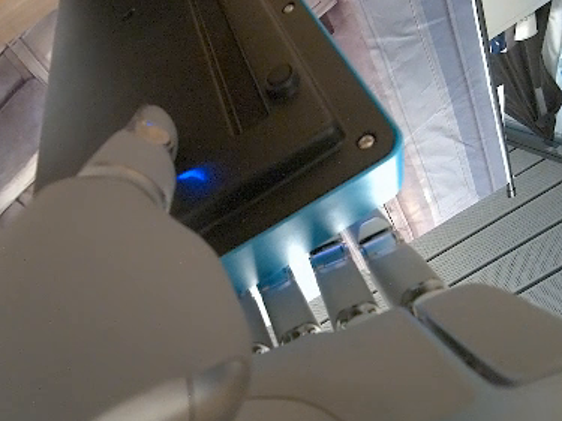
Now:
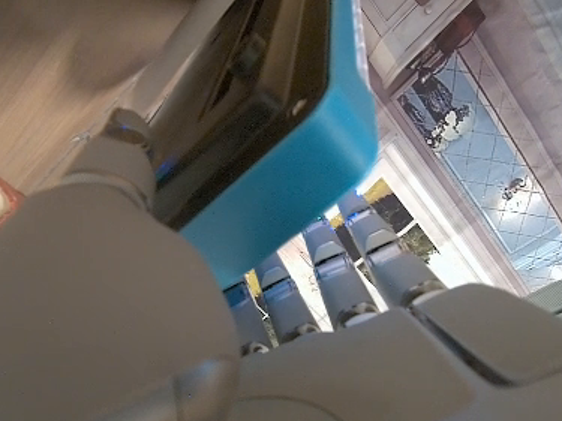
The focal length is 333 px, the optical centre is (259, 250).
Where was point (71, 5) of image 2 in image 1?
out of view
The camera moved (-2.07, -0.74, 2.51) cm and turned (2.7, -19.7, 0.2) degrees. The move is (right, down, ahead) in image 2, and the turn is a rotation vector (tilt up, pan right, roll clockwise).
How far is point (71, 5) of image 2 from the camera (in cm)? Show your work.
Match in image 1: out of view, so can't triangulate
Depth ≈ 19.6 cm
